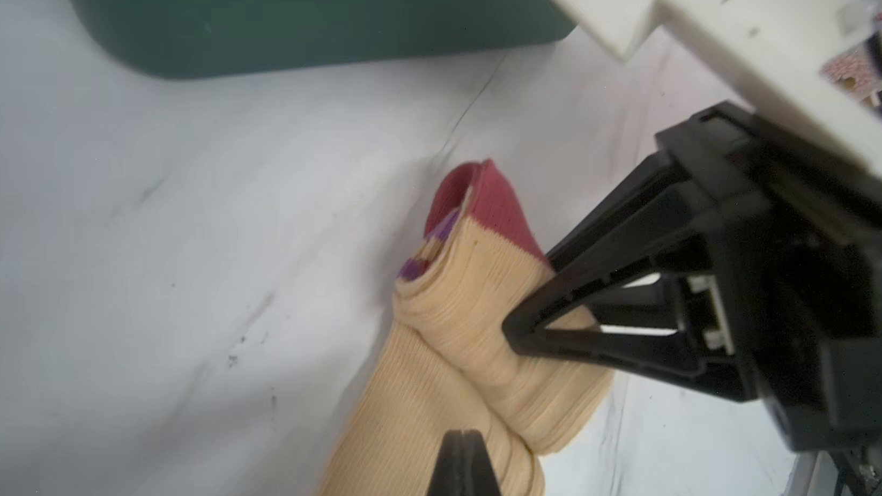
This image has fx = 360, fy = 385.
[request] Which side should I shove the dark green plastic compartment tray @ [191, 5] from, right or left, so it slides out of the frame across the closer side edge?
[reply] right
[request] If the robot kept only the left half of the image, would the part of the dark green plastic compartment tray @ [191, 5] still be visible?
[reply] yes
